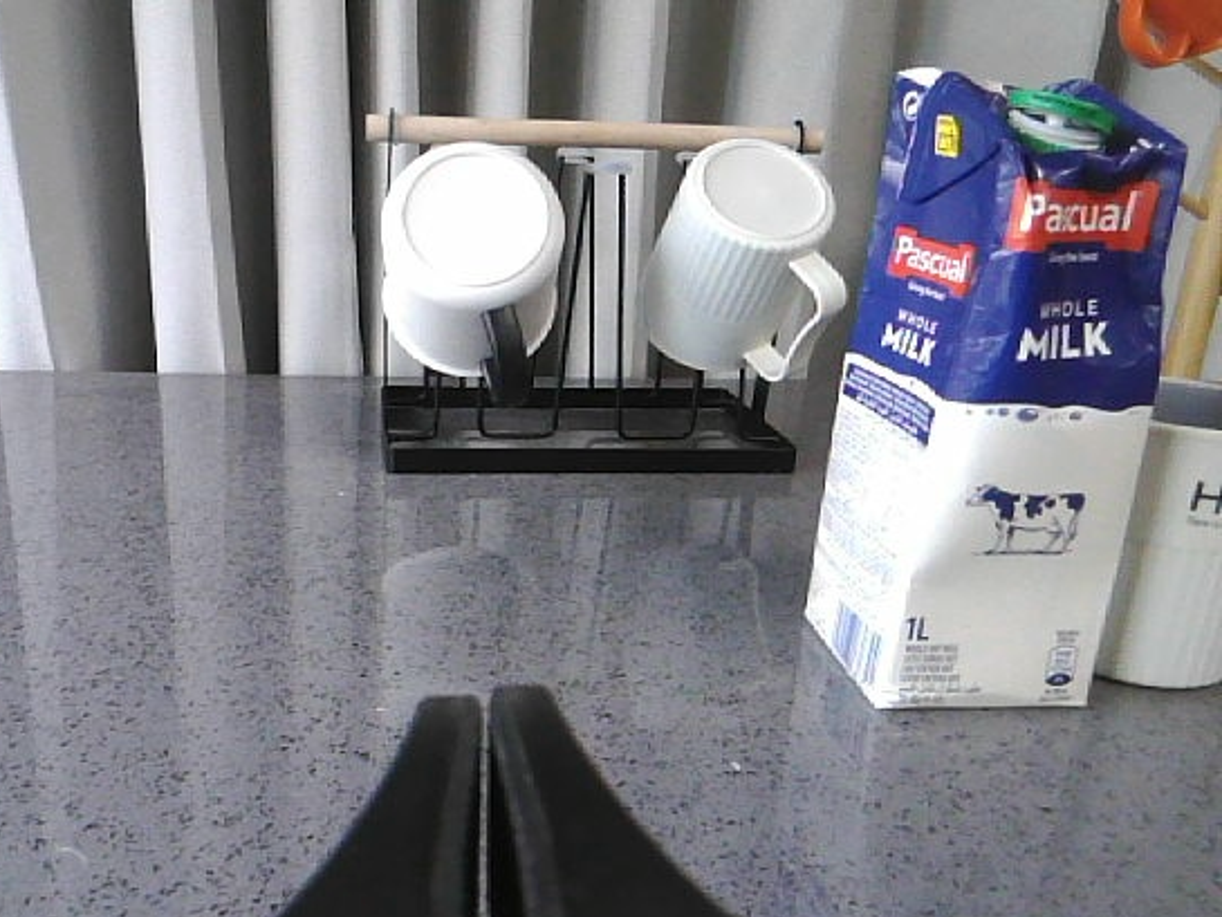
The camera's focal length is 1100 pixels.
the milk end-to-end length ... 19.4 centimeters.
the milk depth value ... 33.1 centimeters.
